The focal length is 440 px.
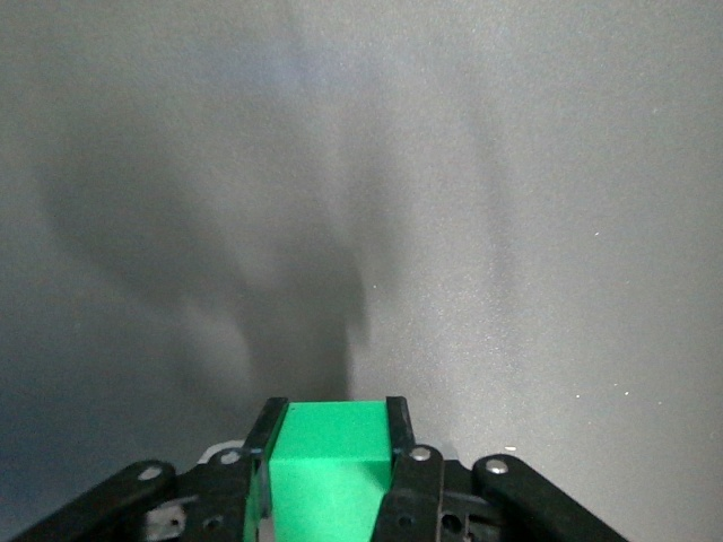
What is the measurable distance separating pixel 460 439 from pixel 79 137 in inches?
8.11

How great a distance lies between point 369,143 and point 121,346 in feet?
0.453

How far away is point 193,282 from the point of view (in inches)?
7.20

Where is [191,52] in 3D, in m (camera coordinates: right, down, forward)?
(-0.062, -0.080, 0.156)

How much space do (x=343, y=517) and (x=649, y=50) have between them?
0.620ft

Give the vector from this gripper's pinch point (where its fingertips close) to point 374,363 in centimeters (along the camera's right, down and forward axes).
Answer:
(1.5, -2.4, 3.0)

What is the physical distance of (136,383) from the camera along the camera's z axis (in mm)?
197

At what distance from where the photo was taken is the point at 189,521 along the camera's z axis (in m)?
0.086

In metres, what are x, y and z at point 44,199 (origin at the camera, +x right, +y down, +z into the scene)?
(-0.127, -0.030, 0.172)

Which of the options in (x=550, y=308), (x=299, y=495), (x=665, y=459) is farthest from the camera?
(x=665, y=459)

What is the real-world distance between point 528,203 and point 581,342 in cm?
6.8

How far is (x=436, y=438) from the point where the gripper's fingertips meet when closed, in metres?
0.063

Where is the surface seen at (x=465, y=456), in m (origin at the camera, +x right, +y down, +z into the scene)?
(0.049, 0.087, 0.210)

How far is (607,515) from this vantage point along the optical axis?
0.221 metres

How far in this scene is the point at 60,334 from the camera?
18.9 centimetres

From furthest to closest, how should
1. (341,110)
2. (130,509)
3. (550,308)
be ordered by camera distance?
1. (550,308)
2. (341,110)
3. (130,509)

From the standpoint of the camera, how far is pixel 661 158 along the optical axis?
168mm

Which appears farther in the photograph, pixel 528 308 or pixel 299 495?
pixel 528 308

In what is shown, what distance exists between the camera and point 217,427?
204 mm

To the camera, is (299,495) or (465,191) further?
(465,191)

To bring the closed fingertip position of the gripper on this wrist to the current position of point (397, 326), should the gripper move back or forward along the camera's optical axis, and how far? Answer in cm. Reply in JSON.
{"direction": "forward", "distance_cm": 2.5}

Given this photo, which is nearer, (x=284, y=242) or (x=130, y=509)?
(x=130, y=509)

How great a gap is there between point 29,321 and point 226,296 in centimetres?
8.7

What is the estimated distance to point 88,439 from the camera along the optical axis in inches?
8.11

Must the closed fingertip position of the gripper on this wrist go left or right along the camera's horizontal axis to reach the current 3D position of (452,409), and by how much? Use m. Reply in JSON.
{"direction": "right", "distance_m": 0.051}

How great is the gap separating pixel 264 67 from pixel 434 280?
0.105 metres

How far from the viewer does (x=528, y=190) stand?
0.172m
